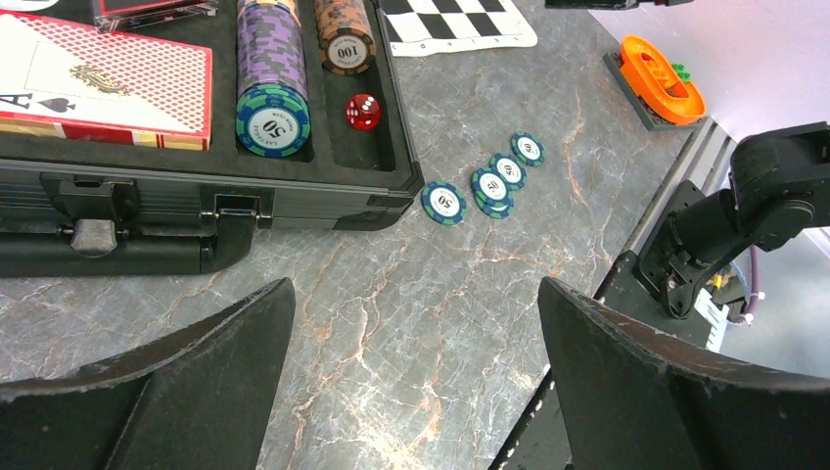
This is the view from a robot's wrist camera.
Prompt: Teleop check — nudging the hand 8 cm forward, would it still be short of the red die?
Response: yes

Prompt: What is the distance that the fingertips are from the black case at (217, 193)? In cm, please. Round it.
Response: 12 cm

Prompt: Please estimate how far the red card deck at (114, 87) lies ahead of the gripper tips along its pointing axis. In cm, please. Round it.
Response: 10 cm

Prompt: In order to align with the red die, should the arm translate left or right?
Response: left

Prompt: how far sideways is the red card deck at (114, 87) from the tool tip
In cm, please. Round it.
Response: left by 14 cm

